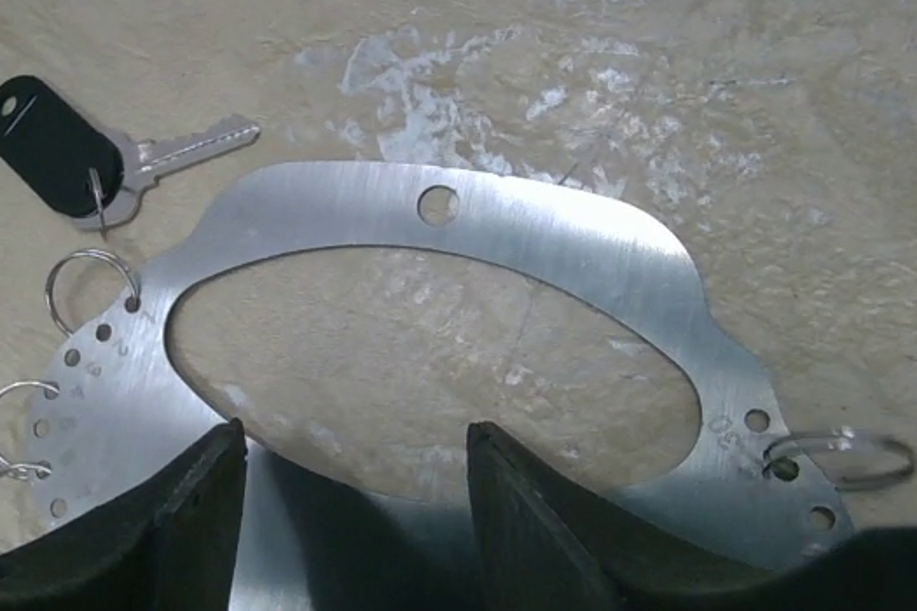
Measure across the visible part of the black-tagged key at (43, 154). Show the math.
Physical size ~ 2.2 cm
Edge pixels: (22, 176), (81, 117)
Size in the image = sqrt((81 - 22)**2 + (176 - 117)**2) = 83 px
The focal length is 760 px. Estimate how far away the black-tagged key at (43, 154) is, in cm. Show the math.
Distance = focal length * physical size / size in the image = 760 * 2.2 / 83 = 20.1 cm
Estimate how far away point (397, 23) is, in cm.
17.4
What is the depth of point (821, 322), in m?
0.141
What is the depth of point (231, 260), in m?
0.176
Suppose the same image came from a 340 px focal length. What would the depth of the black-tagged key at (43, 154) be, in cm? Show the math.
Distance = focal length * physical size / size in the image = 340 * 2.2 / 83 = 9.0 cm
